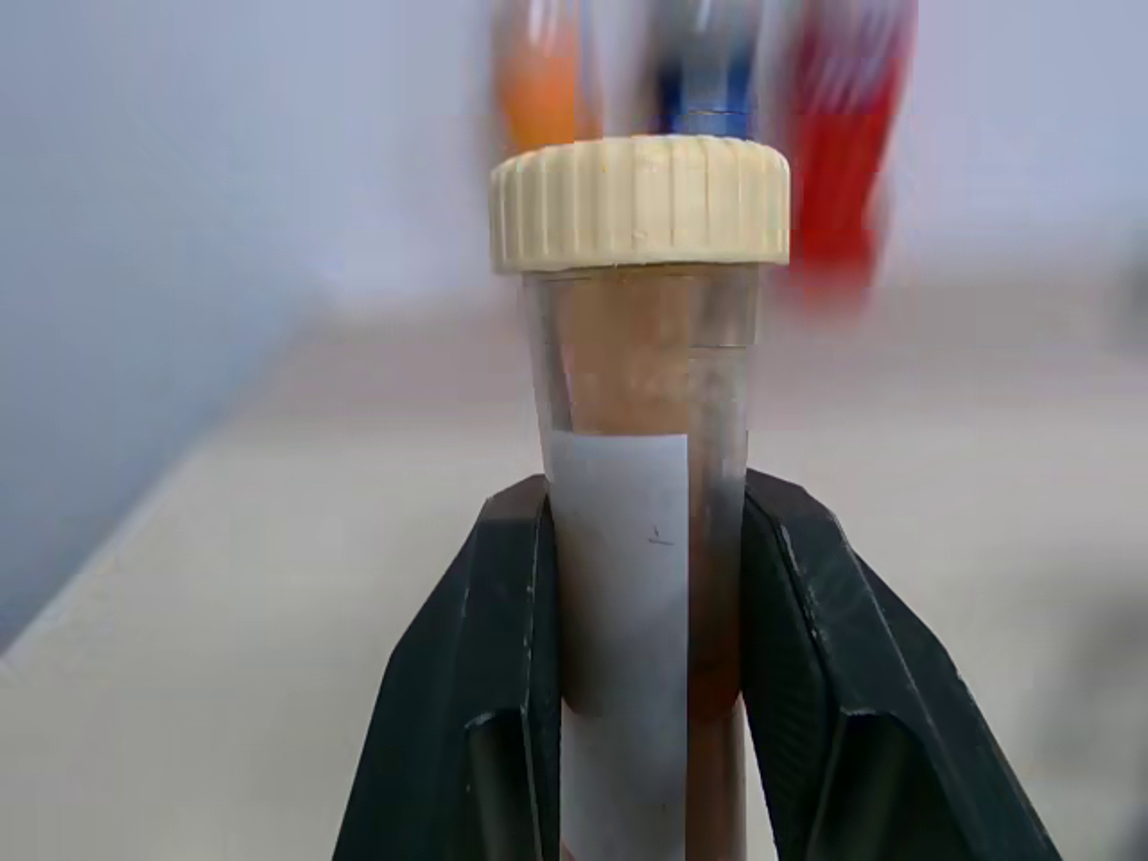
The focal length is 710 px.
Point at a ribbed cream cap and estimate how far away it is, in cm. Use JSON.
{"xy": [675, 198], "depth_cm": 6.6}
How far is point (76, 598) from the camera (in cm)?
33.7
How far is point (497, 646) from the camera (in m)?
0.06
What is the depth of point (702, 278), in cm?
7.1
